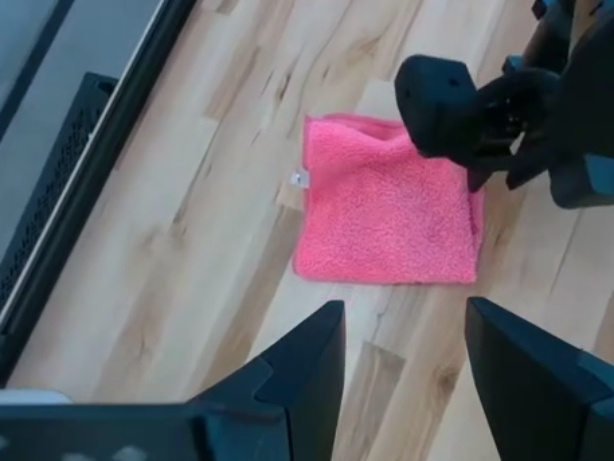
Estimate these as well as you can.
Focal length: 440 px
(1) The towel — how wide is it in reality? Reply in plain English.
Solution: The width of the towel is 0.156 m.
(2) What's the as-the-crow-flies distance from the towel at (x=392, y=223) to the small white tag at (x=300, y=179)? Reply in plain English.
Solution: From the towel at (x=392, y=223) to the small white tag at (x=300, y=179) it is 0.106 m.
